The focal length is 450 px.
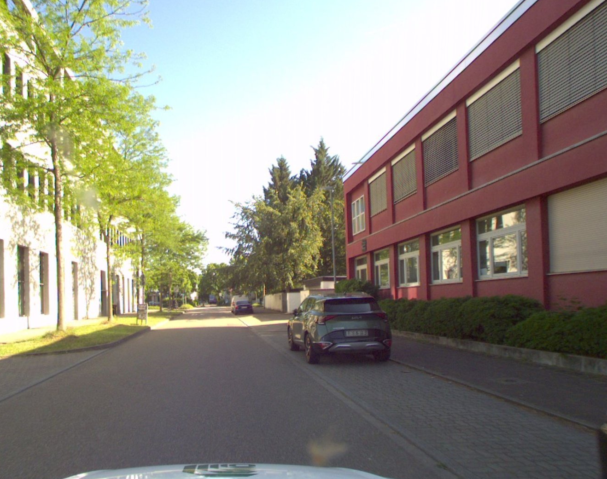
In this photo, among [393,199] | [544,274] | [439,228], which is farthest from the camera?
[393,199]

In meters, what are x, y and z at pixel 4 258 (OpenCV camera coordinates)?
(-14.46, 0.79, 19.37)

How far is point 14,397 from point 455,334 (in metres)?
10.9

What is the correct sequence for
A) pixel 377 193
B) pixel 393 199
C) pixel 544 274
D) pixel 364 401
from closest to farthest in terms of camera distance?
pixel 364 401, pixel 544 274, pixel 393 199, pixel 377 193

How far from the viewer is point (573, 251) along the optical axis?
11.8 m

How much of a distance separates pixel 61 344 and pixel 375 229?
16.1m

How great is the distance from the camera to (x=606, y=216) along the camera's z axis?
10974 mm

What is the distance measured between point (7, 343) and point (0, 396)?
29.3 ft

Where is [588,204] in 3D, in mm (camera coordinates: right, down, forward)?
(6058, -650, 11479)

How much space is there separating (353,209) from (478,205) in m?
12.7

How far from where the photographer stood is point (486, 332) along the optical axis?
37.9 feet

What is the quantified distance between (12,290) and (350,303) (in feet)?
60.0

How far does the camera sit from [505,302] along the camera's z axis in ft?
38.1

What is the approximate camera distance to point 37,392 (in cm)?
675

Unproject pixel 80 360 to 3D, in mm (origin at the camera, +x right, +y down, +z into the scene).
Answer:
(-5812, 3097, 10547)

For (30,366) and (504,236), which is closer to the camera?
(30,366)

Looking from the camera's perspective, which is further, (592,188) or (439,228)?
(439,228)

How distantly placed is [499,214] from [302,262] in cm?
2517

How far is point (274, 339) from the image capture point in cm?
1652

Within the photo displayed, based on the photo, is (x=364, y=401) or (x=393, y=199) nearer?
(x=364, y=401)

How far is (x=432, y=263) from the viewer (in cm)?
1829

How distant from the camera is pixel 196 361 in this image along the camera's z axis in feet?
33.7

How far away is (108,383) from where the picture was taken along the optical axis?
747 centimetres
